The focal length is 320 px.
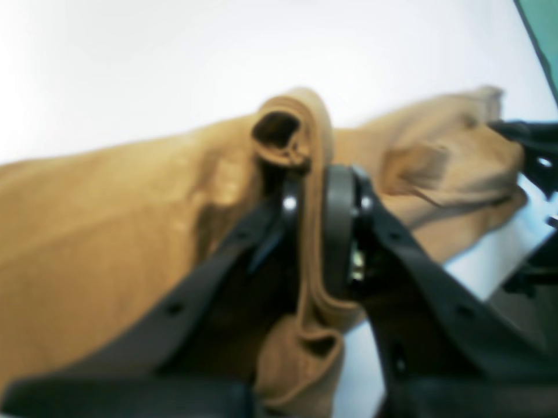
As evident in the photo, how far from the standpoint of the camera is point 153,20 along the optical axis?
7.55 inches

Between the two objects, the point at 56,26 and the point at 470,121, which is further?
the point at 470,121

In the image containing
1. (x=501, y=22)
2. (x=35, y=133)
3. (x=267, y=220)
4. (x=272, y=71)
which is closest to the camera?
(x=267, y=220)

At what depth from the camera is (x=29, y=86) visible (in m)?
0.162

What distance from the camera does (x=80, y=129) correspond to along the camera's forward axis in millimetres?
166

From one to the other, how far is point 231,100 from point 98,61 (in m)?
0.069

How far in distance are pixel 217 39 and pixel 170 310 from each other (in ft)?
0.631

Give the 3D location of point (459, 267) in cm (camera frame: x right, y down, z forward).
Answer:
(15.1, 4.9, 24.6)

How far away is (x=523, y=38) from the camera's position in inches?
16.30

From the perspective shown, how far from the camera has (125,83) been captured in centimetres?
18.0

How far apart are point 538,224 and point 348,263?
14.05 inches

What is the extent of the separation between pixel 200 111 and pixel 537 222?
1.225 ft

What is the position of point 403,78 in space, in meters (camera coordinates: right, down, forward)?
(0.115, -0.120, 0.279)

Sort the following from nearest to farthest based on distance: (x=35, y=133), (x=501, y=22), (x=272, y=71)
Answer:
1. (x=35, y=133)
2. (x=272, y=71)
3. (x=501, y=22)

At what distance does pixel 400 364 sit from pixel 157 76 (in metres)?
0.188

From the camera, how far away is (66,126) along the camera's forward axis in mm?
164

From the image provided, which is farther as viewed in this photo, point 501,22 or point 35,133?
point 501,22

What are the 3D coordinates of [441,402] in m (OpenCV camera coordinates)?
(0.020, 0.023, 0.036)

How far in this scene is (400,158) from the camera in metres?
0.214

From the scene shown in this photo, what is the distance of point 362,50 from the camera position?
0.868 feet

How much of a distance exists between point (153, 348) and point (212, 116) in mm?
162

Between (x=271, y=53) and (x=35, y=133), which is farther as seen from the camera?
(x=271, y=53)

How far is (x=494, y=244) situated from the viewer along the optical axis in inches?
11.08
